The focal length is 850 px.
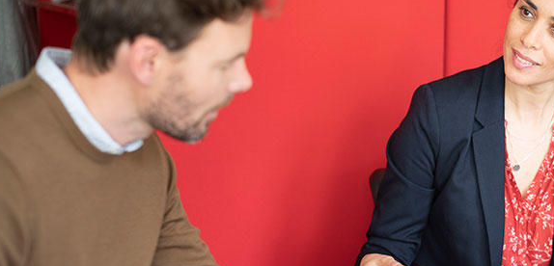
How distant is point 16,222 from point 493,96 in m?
1.21

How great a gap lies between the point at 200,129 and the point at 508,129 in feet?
3.13

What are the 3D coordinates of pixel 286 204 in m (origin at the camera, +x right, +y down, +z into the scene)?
(0.03, 0.21, 2.44)

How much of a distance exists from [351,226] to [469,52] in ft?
2.08

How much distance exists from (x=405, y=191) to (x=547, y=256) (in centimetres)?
39

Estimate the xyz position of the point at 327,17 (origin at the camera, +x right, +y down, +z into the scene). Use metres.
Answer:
(0.14, -0.32, 2.37)

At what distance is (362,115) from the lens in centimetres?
245

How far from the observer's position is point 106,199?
1403 millimetres

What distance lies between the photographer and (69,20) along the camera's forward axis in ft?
8.07

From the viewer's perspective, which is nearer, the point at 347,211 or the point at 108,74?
the point at 108,74

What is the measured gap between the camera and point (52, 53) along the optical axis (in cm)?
138

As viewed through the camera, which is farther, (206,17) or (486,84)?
(486,84)

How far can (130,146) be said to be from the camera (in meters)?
1.41

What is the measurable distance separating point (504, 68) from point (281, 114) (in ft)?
2.13

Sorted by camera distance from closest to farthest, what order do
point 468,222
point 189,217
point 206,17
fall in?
point 206,17 < point 468,222 < point 189,217

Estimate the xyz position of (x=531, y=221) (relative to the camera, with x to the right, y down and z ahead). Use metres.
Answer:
(0.61, 0.21, 1.99)

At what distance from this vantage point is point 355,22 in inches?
94.3

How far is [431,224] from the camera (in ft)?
6.74

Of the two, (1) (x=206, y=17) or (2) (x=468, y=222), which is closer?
(1) (x=206, y=17)

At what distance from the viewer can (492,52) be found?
8.32 ft

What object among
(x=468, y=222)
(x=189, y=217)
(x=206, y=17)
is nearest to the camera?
(x=206, y=17)

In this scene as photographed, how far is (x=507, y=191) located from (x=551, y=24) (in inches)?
16.0

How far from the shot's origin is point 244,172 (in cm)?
237
